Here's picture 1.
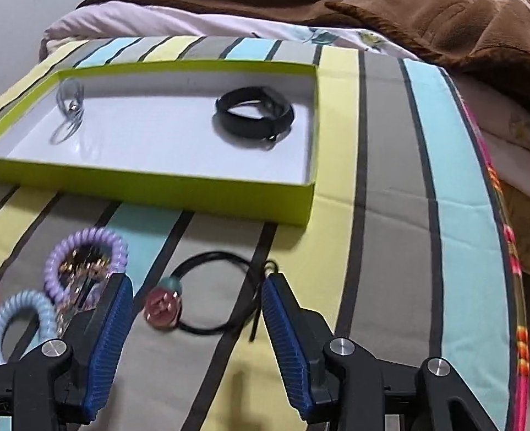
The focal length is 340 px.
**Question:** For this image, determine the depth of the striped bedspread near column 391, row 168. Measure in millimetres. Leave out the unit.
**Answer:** 230

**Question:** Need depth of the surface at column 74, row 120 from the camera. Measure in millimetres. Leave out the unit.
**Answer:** 276

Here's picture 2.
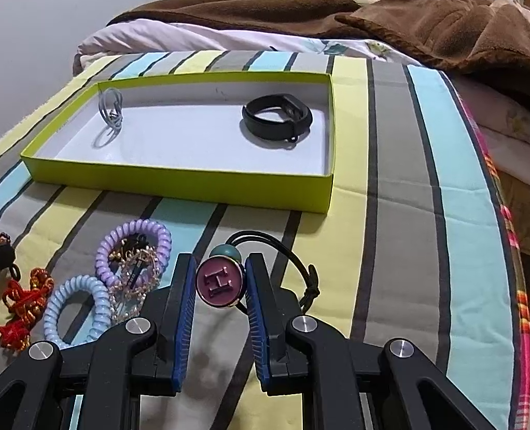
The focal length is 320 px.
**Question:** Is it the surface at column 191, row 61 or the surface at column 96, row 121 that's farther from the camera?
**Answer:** surface at column 191, row 61

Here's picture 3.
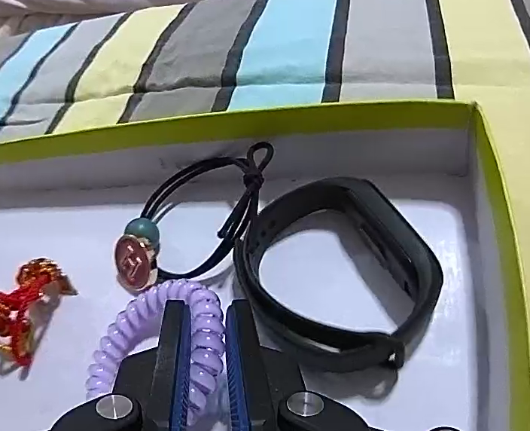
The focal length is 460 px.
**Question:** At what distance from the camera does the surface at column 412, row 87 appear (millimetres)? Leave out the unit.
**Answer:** 191

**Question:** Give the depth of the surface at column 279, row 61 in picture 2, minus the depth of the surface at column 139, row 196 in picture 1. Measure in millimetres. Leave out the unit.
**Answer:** 177

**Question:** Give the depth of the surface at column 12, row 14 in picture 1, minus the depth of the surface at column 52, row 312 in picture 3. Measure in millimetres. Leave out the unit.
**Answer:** 722

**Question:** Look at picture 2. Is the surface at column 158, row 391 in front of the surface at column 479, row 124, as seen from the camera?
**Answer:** Yes.

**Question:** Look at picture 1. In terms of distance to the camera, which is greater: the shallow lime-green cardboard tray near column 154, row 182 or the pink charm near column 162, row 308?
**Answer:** shallow lime-green cardboard tray

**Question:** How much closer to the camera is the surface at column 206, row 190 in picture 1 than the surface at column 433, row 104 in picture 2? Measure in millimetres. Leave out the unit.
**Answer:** 109

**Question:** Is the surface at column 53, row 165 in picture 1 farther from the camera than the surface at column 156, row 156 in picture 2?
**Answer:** No.

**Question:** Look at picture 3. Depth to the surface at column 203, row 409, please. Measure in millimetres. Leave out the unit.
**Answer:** 128

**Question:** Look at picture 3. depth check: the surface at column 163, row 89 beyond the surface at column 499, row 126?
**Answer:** Yes.

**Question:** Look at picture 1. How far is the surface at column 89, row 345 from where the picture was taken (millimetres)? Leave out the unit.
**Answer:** 74

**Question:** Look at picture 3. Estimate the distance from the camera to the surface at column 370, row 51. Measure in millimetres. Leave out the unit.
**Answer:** 209

